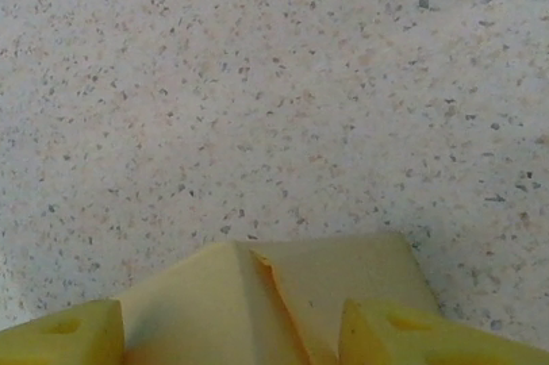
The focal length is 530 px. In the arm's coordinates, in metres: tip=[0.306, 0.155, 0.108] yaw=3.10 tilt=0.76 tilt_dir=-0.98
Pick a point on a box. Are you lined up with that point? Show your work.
Box: at (331, 268)
Spot straight below the gripper: (233, 326)
Gap right in the image ≈ 0.005 m
Gap up in the image ≈ 0.005 m
Image right, in the arm's axes = (cos(yaw), sin(yaw)) = (cos(3.10), sin(3.10)) = (-0.999, 0.042)
Image up, in the arm's axes = (-sin(yaw), cos(yaw)) = (-0.042, -0.999)
Move = gap right * image right + gap up * image up = 0.005 * (-0.999, 0.042) + 0.005 * (-0.042, -0.999) = (-0.005, -0.005) m
New position = tip + move = (0.306, 0.155) + (-0.005, -0.005) = (0.301, 0.150) m
Length of the move = sqrt((-0.005)^2 + (-0.005)^2) = 0.007 m
Lined up (within 0.02 m)? 0.007 < 0.02, so yes
